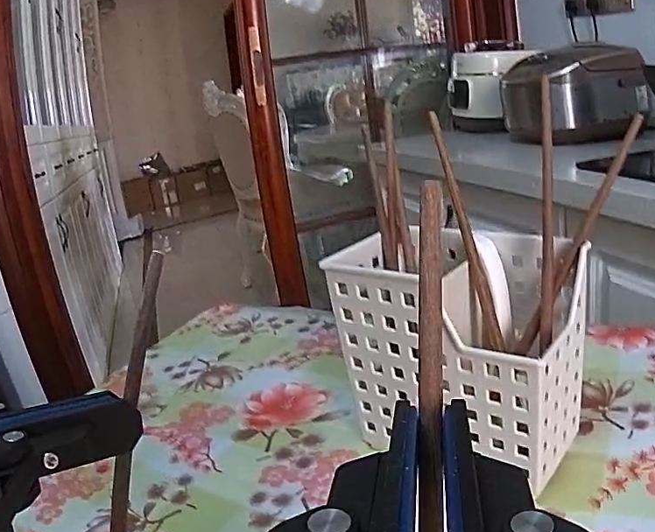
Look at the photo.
Question: what depth is the spot at pixel (163, 372) at
(Unit: centimeters)
Answer: Somewhere near 57.1 cm.

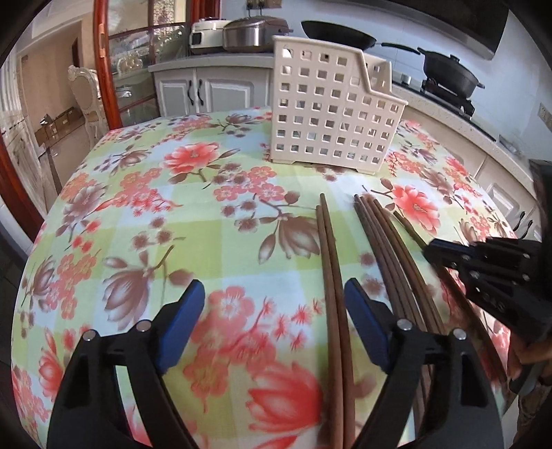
Question: what depth is the spot at pixel (178, 161) at
(Unit: centimeters)
Answer: Somewhere near 24.6 cm.

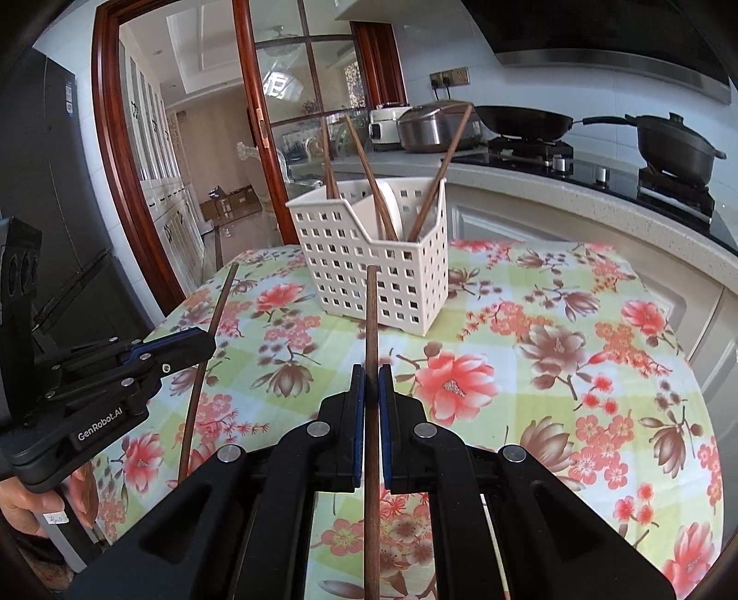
Question: what depth is the spot at pixel (538, 192) at
(Unit: centimeters)
Answer: Somewhere near 44.0 cm.

